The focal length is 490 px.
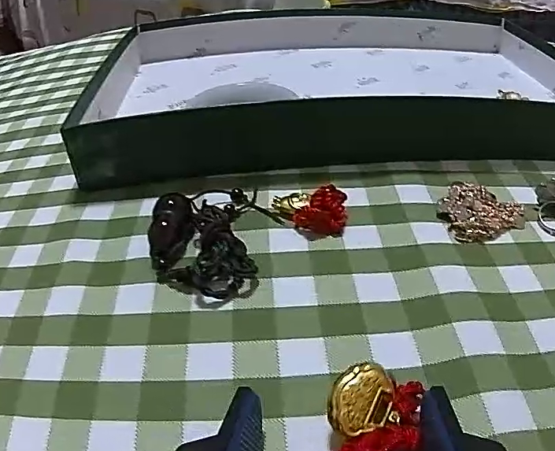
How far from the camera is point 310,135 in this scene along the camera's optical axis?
0.712 ft

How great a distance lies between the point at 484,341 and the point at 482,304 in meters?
0.017

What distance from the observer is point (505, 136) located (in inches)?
8.85

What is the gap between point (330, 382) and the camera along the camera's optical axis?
132 mm

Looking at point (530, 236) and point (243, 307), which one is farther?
point (530, 236)

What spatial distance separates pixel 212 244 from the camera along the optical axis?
173 millimetres

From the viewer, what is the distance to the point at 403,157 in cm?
23.0

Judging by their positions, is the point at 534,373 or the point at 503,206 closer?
the point at 534,373

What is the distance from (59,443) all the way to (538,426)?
0.137 meters

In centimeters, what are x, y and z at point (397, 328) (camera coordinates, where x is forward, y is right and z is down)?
(14.7, 3.8, 3.2)

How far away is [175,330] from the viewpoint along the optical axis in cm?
15.1

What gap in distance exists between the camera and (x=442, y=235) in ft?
0.603

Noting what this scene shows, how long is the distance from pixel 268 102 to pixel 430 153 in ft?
0.275

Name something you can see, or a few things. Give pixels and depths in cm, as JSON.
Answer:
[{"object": "gold charm", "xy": [369, 426], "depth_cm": 10.8}]

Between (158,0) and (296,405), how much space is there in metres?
0.830

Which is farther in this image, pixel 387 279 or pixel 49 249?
pixel 49 249

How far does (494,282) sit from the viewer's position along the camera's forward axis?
0.530 feet

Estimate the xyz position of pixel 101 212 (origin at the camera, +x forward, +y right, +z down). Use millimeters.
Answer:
(208, -79, -7)
